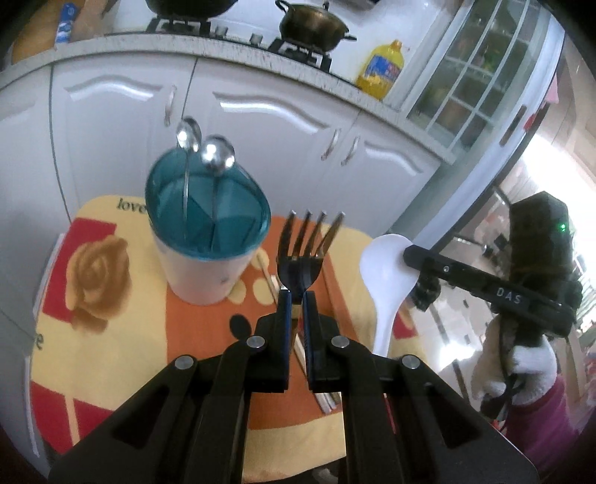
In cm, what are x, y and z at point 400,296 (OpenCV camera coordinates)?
(8.7, 4.4, 17.2)

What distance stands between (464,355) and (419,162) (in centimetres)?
132.0

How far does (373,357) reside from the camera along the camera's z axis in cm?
7.2

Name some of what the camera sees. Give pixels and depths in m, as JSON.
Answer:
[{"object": "dark metal fork", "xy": [300, 272], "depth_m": 0.132}, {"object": "white plastic spoon", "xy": [387, 276], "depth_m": 0.180}, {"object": "utensil holder", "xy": [205, 238], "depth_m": 0.212}, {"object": "orange-and-yellow tablecloth", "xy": [112, 357], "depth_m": 0.161}]

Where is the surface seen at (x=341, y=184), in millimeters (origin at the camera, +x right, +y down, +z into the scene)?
(156, -199, 735)

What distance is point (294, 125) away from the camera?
54.7cm

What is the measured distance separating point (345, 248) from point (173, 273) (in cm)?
32.1

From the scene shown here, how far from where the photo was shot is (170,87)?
385 millimetres

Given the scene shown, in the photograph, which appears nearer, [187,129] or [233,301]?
[187,129]

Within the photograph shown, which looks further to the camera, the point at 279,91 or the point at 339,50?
the point at 339,50

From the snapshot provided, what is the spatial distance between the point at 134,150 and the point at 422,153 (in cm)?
92.0

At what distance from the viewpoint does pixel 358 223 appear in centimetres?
92.3

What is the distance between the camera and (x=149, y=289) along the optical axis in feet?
0.77

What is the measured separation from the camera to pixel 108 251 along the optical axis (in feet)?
0.77

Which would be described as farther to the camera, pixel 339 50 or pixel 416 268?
pixel 339 50

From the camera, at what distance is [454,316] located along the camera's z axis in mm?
1325

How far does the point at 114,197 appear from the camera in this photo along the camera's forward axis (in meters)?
0.29

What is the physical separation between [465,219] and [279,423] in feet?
3.02
